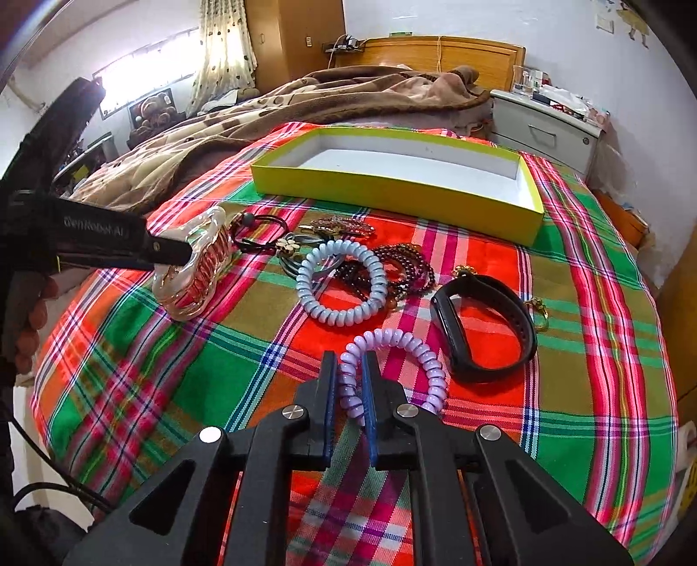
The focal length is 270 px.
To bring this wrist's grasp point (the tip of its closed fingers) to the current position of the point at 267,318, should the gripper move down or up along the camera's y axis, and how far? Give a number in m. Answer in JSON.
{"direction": "up", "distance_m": 0.021}

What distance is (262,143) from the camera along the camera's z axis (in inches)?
16.41

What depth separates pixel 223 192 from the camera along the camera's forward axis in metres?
0.285

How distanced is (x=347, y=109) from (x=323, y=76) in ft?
3.060

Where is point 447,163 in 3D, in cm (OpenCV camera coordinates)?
(12.3, -15.8, 28.6)

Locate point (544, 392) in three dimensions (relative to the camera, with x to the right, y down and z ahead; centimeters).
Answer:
(10.5, 5.3, 10.7)

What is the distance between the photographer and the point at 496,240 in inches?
7.42

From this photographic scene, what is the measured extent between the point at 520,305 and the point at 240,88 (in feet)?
9.242

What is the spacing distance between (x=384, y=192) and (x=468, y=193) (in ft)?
0.225

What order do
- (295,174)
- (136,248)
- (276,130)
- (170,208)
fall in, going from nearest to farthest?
(136,248) < (295,174) < (170,208) < (276,130)

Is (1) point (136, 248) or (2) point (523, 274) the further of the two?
(2) point (523, 274)

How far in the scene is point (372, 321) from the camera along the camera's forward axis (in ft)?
0.486

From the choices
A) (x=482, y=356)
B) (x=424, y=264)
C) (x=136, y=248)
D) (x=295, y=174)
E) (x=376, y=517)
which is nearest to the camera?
(x=376, y=517)

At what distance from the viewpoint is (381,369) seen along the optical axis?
0.418 ft

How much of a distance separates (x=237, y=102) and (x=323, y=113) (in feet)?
6.321

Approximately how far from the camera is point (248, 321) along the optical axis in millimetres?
154

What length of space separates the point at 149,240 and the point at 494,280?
20.7 centimetres

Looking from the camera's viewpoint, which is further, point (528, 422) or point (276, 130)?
point (276, 130)

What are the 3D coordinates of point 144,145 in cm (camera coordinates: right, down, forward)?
(-115.3, -83.7, 102.6)

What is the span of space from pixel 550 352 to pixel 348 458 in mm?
128

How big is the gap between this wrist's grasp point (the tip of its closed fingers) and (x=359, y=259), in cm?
6.5

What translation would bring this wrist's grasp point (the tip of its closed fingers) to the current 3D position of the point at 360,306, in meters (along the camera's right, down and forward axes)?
(0.007, -0.029, 0.018)

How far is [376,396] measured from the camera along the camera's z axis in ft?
0.275

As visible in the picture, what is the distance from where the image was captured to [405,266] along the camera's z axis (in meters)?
0.171

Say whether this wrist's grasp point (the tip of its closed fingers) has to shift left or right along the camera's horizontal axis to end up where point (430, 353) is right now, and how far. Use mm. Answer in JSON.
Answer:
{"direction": "right", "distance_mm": 40}

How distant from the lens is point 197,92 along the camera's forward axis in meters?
1.564

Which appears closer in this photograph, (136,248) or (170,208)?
(136,248)
